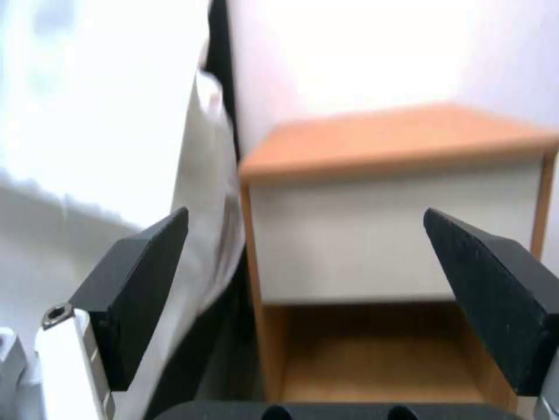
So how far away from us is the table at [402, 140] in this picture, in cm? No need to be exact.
38 cm

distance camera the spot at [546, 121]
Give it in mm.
612 mm

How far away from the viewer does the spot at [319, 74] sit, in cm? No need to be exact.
66 cm

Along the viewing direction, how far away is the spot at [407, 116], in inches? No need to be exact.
21 in

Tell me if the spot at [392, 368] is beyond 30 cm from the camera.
Yes

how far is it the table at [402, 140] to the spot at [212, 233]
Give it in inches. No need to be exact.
10 in

